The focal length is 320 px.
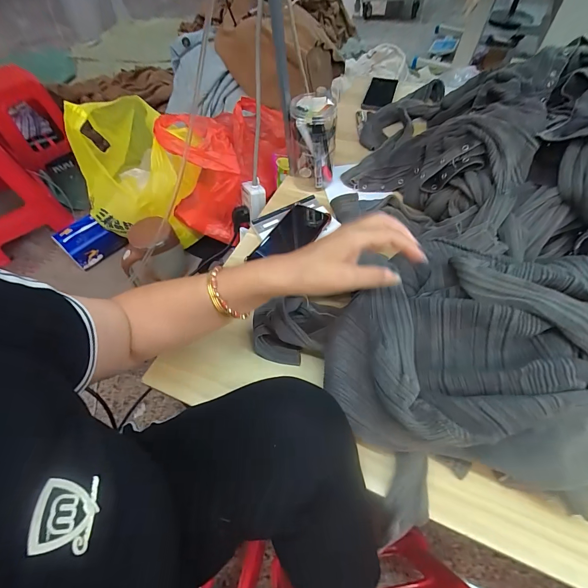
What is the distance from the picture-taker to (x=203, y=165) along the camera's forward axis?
61.4cm

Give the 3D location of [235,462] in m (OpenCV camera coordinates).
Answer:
(-0.071, 0.203, 0.387)

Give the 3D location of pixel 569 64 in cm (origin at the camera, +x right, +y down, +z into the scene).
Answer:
(51.7, -43.1, 60.2)

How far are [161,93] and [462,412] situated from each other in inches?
79.54

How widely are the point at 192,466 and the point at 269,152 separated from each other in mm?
669

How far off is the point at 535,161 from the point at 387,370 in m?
0.389

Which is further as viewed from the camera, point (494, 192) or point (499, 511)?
point (494, 192)

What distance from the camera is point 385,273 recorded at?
320 mm

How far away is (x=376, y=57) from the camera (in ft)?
6.624

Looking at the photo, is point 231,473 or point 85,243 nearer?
point 231,473

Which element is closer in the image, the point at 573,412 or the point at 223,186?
the point at 573,412

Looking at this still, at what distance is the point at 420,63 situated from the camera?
7.331 feet

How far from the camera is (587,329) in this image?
33.0 cm

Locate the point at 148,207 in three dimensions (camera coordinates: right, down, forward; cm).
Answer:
(-30.4, -18.0, 66.9)

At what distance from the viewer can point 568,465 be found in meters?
0.314

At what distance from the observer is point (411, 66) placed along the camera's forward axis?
85.20 inches

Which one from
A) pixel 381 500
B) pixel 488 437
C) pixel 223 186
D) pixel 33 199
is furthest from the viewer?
pixel 33 199

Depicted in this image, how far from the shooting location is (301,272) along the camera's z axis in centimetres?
31.0

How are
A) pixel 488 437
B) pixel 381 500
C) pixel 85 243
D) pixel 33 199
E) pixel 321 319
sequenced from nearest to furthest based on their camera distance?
1. pixel 488 437
2. pixel 381 500
3. pixel 321 319
4. pixel 85 243
5. pixel 33 199

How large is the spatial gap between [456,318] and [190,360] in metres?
0.348

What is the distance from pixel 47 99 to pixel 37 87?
0.057 meters

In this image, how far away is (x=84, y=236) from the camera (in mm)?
737

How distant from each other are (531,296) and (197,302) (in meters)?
0.361
